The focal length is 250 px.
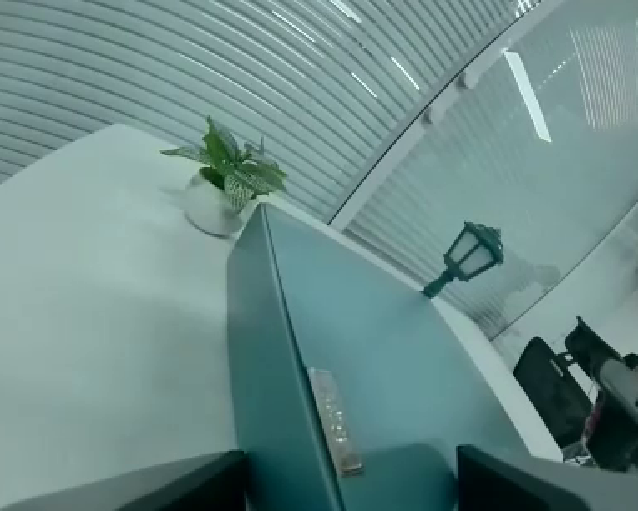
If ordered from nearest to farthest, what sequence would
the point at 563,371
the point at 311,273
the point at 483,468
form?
the point at 483,468 < the point at 311,273 < the point at 563,371

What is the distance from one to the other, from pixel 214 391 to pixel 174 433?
0.028m

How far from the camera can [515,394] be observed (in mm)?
507

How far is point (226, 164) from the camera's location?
0.604 feet

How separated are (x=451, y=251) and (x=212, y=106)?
0.407 metres

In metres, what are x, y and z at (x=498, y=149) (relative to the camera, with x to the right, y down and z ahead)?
(0.391, -0.262, 0.496)

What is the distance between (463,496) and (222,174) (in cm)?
22.5

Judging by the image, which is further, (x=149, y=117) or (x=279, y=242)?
(x=149, y=117)

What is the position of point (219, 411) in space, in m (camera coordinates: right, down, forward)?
(-0.047, 0.068, 0.096)

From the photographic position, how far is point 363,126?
0.434m

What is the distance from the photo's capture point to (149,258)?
0.149 meters

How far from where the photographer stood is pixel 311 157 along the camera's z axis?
0.450 meters

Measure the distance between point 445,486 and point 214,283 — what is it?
0.174 m

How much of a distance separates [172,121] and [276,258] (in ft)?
1.239

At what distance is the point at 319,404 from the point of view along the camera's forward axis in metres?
0.069

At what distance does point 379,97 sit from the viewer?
0.410 meters

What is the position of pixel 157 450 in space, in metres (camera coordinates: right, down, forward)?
(-0.063, 0.068, 0.068)

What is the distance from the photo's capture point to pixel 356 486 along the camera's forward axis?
0.050 m

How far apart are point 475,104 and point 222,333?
0.577 metres

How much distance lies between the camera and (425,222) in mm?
580

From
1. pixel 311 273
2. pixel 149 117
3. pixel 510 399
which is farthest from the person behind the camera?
pixel 510 399

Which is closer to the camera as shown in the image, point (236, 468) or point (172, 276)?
point (236, 468)

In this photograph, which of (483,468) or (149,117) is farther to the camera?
(149,117)
